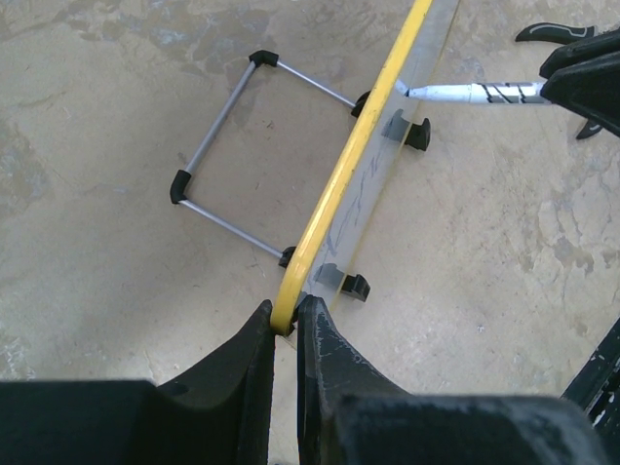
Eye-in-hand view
Based on this photo, what's the distance between the surface at (212, 358) and the surface at (338, 97) in cm? Tell me briefly.
Answer:
32.0 cm or so.
Is the distance from the camera to the surface at (212, 358) smaller than the distance from the camera to the surface at (211, 203)? (yes/no)
Answer:
yes
What's the 3D distance the surface at (174, 328) to the surface at (214, 223) in cm? Tell me briefly.
Answer:
Approximately 8.4 cm.
How far away from the viewer does the surface at (174, 328) sit in cm? Answer in a sentence.
Answer:
It's about 30.7 cm away.
Say the depth of the surface at (338, 97). (in cm) Tell me briefly.
Answer:
37.2 cm.
Tell me the distance from the viewpoint to the surface at (136, 315). (in cm) Tell me briefly.
Answer:
Roughly 30.3 cm from the viewpoint.
Can you estimate how far the surface at (95, 100) is from the surface at (211, 203) in cm? Answer in a sentence.
Answer:
I get 12.0 cm.
Estimate the distance between the camera and the surface at (214, 223). (in cm) Answer in a sentence.
Answer:
I'd say 32.8 cm.
